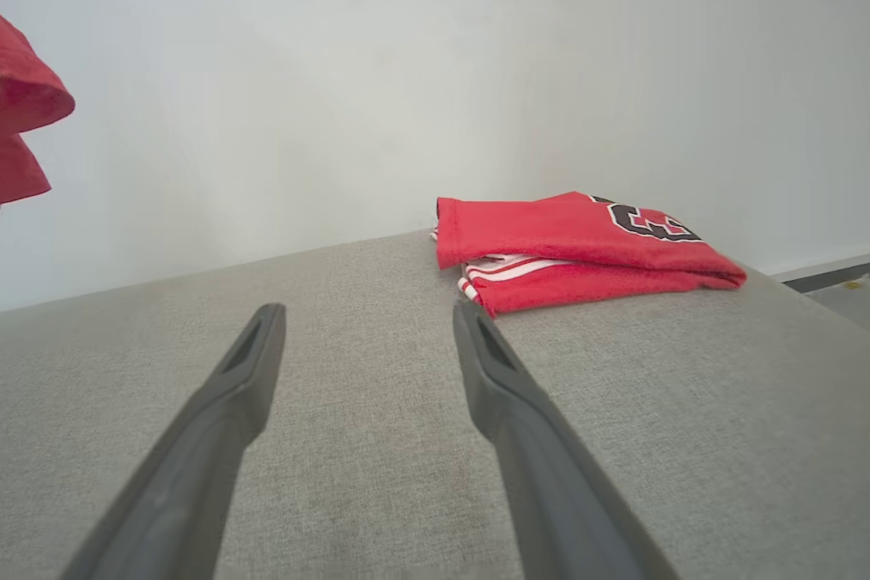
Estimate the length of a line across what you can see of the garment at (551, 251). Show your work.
True size: about 21.1 cm
Edges: (438, 257), (707, 245)
Apparent size = sqrt((707 - 438)^2 + (257 - 245)^2) = 269 px
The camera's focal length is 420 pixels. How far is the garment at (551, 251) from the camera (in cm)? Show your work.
Distance from the camera = focal length * true size / apparent size = 420 * 21.1 / 269 = 32.9 cm
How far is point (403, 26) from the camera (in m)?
0.518
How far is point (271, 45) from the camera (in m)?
0.510
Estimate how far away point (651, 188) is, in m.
0.655
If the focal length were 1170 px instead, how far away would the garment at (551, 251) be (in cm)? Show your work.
Distance from the camera = focal length * true size / apparent size = 1170 * 21.1 / 269 = 91.8 cm
